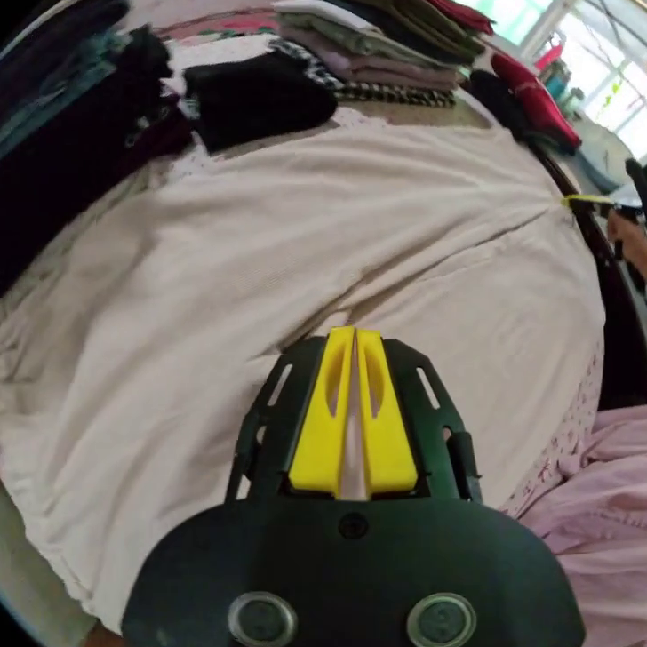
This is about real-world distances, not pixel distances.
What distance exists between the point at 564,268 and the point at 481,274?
26.2cm

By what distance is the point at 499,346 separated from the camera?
0.819 ft

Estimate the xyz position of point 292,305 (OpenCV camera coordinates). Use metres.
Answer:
(-0.029, -0.018, 0.238)

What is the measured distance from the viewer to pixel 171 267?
9.15 inches

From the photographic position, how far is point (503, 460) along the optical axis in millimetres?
213

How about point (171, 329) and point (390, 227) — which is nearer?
point (171, 329)

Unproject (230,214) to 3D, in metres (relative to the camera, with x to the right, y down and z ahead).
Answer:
(-0.106, -0.122, 0.259)

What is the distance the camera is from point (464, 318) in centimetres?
25.1

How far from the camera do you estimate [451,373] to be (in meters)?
0.231

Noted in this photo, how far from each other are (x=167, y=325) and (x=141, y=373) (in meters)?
0.052

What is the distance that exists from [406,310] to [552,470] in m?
0.326

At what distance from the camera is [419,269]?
0.859 feet

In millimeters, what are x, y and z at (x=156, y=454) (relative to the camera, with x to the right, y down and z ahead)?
(-154, 114, 180)

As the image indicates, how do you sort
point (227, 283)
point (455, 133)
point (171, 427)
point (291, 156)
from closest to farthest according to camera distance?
point (171, 427)
point (227, 283)
point (291, 156)
point (455, 133)

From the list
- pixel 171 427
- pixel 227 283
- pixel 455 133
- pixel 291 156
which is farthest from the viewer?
pixel 455 133

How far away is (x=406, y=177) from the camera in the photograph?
0.316 meters

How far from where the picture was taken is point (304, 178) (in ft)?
0.943

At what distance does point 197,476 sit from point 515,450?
0.344m

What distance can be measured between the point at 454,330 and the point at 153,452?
12.77 inches

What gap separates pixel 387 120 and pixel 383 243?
11.76 inches

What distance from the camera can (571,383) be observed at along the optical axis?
259 mm

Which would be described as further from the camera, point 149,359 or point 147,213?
point 147,213
